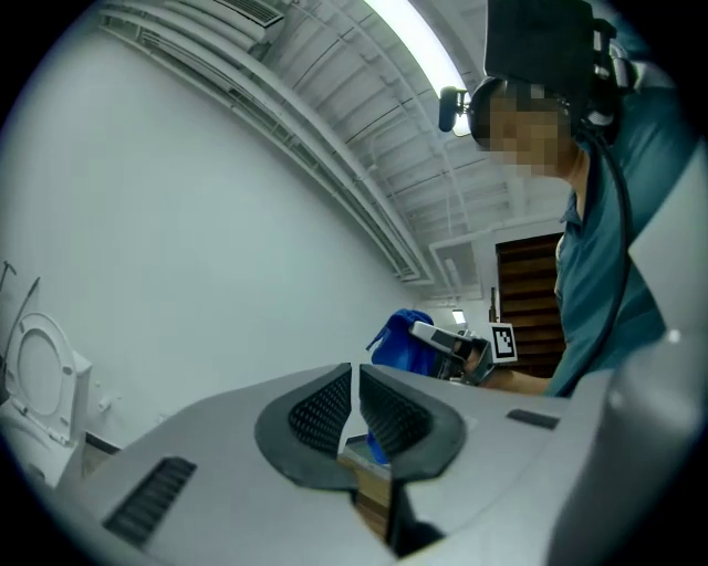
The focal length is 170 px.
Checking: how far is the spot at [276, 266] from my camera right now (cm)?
115.4 centimeters

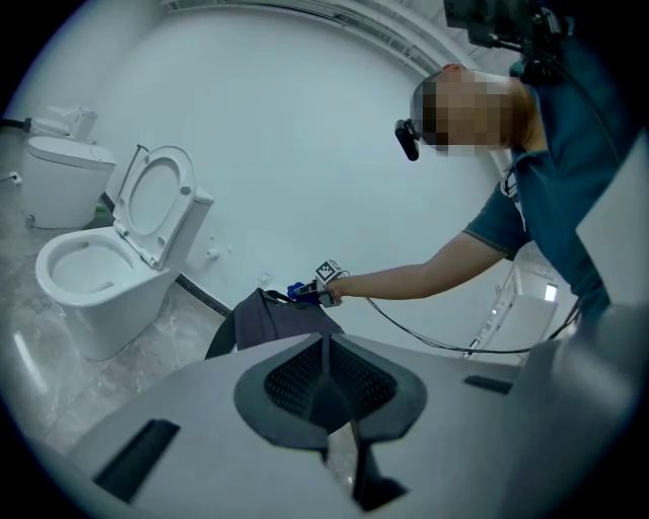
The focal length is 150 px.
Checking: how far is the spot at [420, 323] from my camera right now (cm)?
122.0 centimeters

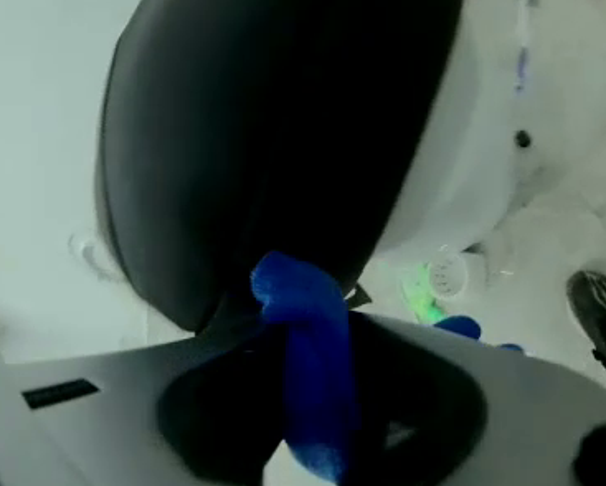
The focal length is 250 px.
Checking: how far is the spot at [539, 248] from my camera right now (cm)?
40.3 centimeters

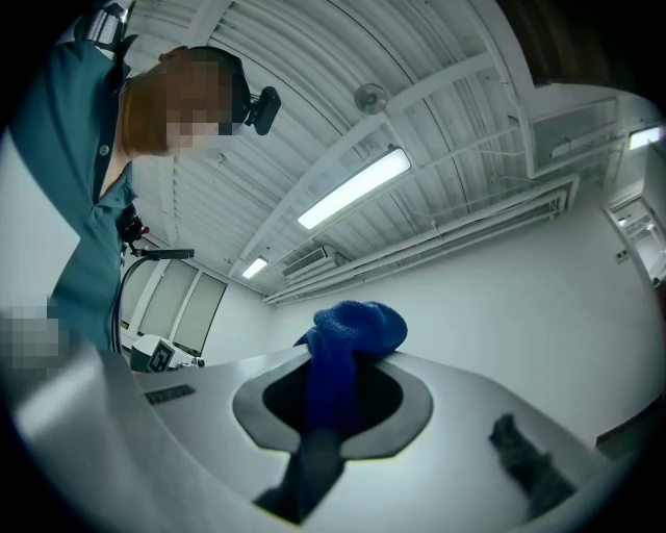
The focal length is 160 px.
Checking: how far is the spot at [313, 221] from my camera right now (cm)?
158.1 centimeters

